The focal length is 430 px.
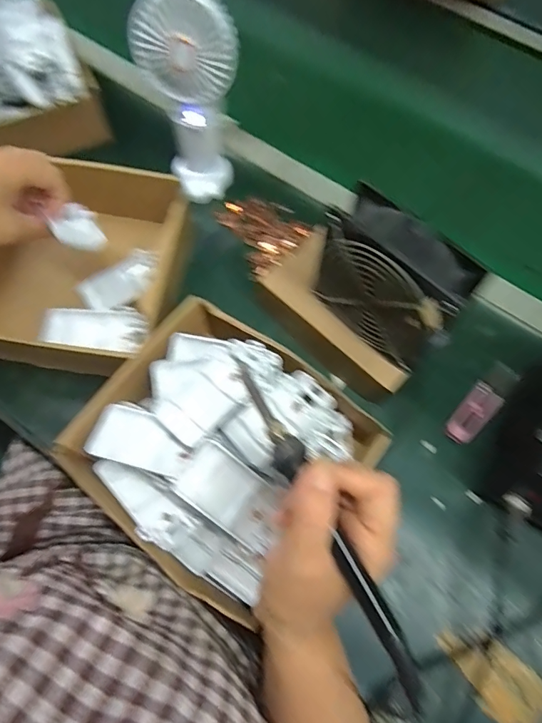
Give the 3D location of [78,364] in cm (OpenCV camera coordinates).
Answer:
(-18.9, 0.3, 41.9)

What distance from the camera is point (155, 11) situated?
1.203 feet

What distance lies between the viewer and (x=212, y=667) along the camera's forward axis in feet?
0.884

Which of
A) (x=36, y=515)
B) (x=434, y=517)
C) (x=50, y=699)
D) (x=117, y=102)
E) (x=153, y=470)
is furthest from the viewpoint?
(x=117, y=102)

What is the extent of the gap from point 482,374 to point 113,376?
1.171 ft

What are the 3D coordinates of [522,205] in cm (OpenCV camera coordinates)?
(33.2, -20.6, 56.3)

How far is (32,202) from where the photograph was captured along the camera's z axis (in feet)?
1.292

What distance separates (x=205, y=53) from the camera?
386mm

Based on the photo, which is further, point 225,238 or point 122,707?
point 225,238

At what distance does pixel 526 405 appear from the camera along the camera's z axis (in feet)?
1.312

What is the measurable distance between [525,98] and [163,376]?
1.941 ft

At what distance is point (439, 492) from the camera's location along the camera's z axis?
0.412 m

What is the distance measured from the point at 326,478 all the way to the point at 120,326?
10.54 inches

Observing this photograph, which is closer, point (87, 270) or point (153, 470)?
point (153, 470)

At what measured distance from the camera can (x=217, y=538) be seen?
33.6cm

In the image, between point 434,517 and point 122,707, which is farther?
point 434,517

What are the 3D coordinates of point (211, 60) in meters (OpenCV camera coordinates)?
(-0.054, -0.274, 0.388)

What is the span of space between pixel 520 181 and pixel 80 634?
26.46 inches

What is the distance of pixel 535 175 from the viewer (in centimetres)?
55.9

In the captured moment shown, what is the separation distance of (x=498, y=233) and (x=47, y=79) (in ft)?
1.915

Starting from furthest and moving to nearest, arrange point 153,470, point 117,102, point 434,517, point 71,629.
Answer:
1. point 117,102
2. point 434,517
3. point 153,470
4. point 71,629

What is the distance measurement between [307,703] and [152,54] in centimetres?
52.9

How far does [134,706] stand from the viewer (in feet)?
0.727
